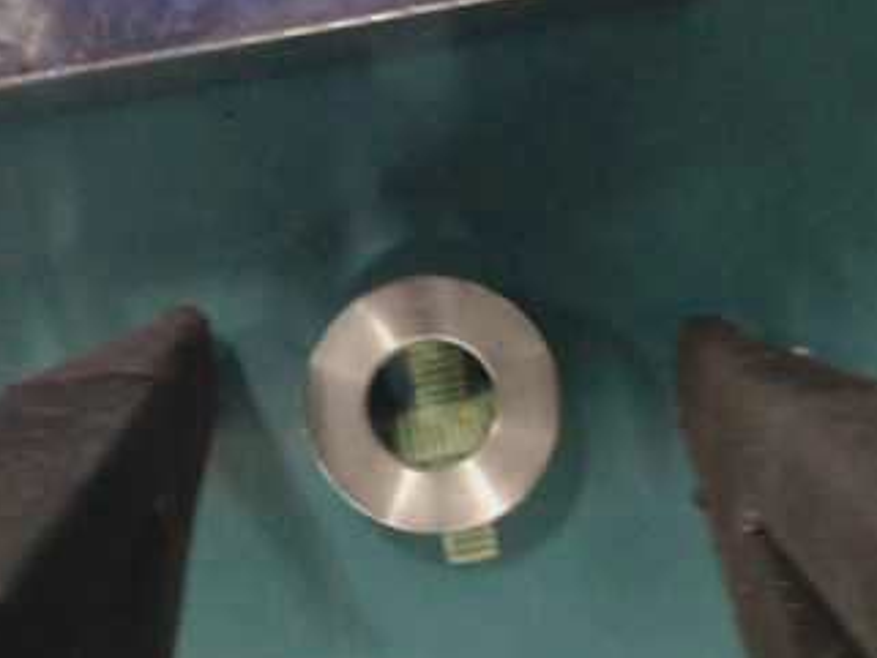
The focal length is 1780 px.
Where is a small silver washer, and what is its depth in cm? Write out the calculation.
Pixel: (430, 309)
Opposite edges: (433, 277), (433, 533)
Size in the image = 533 − 277 = 256 px
Real size ≈ 2.4 cm
Depth = focal length × real size ÷ size in the image = 1780 × 2.4 ÷ 256 = 16.7 cm
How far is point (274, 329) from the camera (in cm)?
17.0
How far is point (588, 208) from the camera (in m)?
0.170
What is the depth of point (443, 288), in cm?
16.7
